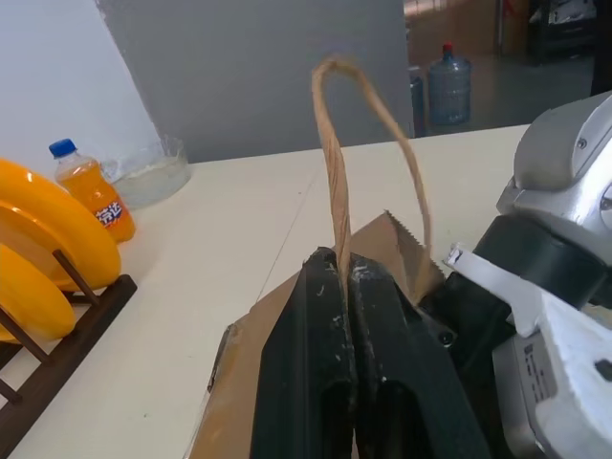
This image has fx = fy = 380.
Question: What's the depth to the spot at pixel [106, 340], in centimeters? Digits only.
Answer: 38.4

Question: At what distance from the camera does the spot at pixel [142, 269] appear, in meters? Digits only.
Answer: 0.473

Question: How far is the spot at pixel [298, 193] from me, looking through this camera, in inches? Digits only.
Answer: 20.8

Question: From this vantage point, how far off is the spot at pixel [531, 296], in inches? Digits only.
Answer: 5.3

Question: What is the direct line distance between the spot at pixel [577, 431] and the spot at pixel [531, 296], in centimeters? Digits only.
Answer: 4.8

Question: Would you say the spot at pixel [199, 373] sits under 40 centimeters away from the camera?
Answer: yes

